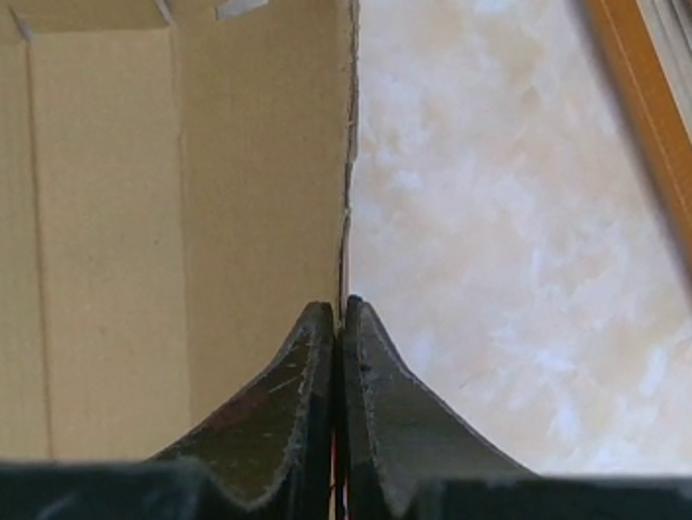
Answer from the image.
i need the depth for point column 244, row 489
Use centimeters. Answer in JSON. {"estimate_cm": 6.8}
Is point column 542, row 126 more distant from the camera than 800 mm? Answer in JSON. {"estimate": false}
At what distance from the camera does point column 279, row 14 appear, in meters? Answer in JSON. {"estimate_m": 0.179}
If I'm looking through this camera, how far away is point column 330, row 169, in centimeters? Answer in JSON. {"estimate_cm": 16.9}
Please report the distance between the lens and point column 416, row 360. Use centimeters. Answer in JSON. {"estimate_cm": 32.4}
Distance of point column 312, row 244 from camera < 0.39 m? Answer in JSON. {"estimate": true}
